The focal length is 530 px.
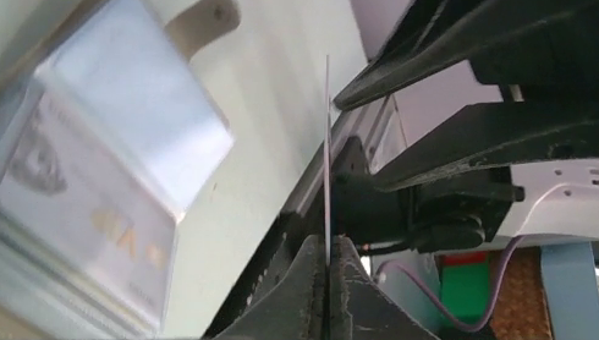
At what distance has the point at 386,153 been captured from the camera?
65.9 cm

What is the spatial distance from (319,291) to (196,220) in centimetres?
20.3

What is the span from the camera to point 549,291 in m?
0.72

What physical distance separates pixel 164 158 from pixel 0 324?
9.8 cm

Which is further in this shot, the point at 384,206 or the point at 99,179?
the point at 384,206

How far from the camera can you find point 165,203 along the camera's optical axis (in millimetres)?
250

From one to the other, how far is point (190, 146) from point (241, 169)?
0.08m

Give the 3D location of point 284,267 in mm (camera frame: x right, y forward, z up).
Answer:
(-10, 371, -69)

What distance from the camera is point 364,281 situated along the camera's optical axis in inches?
4.07

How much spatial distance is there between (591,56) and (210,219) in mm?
210

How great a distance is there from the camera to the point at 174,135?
0.830ft

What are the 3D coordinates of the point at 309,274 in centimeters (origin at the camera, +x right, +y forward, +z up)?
(0.2, 10.8, -2.2)

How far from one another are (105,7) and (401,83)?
126mm

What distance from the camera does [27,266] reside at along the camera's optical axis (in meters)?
0.17

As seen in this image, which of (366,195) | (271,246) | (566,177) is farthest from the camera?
(366,195)

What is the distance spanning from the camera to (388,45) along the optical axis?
235 mm

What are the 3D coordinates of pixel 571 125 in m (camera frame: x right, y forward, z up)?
(0.109, 0.203, 0.018)

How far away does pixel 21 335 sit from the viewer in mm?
183

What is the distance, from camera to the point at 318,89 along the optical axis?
0.49m

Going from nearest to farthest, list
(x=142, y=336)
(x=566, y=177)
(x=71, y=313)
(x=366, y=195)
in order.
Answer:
(x=71, y=313) < (x=142, y=336) < (x=566, y=177) < (x=366, y=195)

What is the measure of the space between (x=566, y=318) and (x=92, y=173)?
70.5 centimetres

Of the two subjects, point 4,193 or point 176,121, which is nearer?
point 4,193
